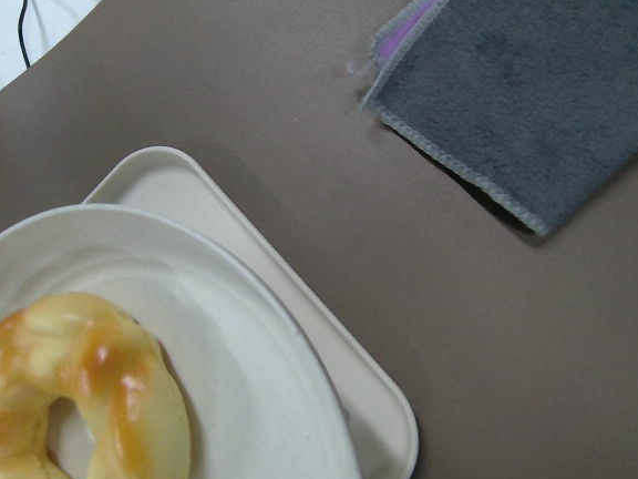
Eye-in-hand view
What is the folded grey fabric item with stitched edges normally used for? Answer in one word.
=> Cleaning
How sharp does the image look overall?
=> Slightly soft and grainy
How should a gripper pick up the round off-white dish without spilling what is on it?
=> Grip it by the rim and keep it level while lifting.
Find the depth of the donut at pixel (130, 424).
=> That's 7 inches.
